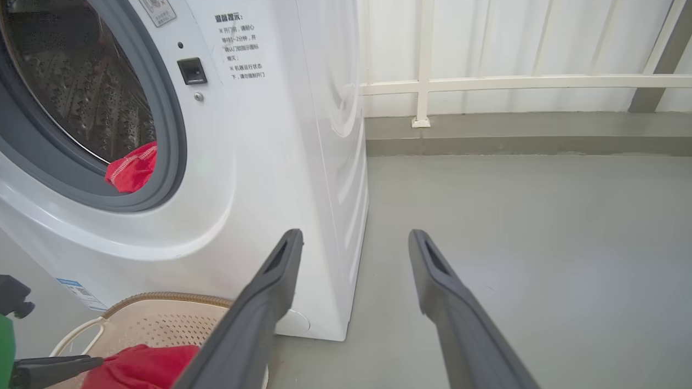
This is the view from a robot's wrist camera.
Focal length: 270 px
<question>Depth reading at the washing machine at (259, 160)?
A. 25.5 inches
B. 10.7 inches
C. 39.3 inches
D. 16.5 inches</question>
<answer>B.</answer>
<question>How far is the surface at (564, 119) from where the picture was taken?
A. 27.5 inches
B. 98.4 inches
C. 64.3 inches
D. 42.1 inches</question>
<answer>D.</answer>
<question>I'm wondering how far the surface at (582, 285) is from the washing machine at (259, 160).
A. 13.1 inches
B. 26.7 inches</question>
<answer>B.</answer>
<question>Quick one: depth of the surface at (473, 315)?
A. 2.7 inches
B. 1.5 inches
C. 0.9 inches
D. 0.5 inches</question>
<answer>A.</answer>
<question>Is the surface at (335, 152) set back farther from the camera than the surface at (582, 285)?
A. Yes
B. No</question>
<answer>B.</answer>
<question>Looking at this photo, what's the depth of the surface at (590, 359)?
A. 16.3 inches
B. 34.7 inches
C. 7.7 inches
D. 74.0 inches</question>
<answer>A.</answer>
<question>What's the distance from my viewpoint to the surface at (347, 251)?
A. 18.8 inches
B. 32.5 inches</question>
<answer>A.</answer>
<question>how far the surface at (636, 78) from the surface at (564, 119)
A. 14.4 inches
B. 10.0 inches</question>
<answer>B.</answer>
